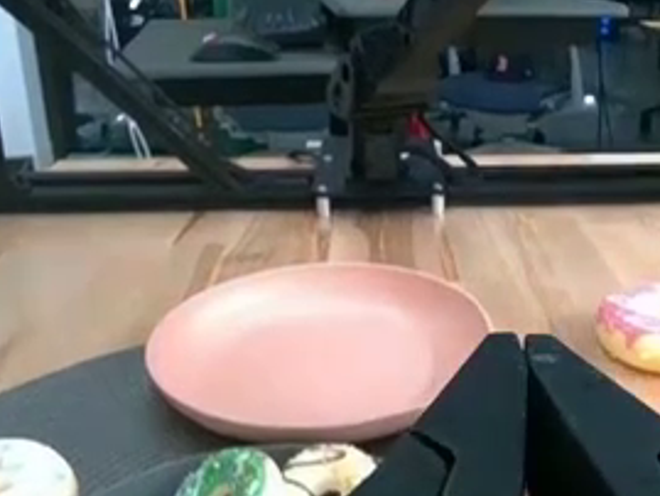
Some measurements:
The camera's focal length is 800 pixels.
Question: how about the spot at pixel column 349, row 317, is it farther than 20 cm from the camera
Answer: yes

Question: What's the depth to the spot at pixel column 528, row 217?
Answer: about 72.9 cm

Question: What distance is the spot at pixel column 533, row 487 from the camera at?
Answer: about 8.6 cm

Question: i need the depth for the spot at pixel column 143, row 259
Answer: about 66.8 cm

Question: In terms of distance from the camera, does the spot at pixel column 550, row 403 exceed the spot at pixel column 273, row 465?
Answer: no

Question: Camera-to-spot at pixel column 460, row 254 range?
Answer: about 65.1 cm

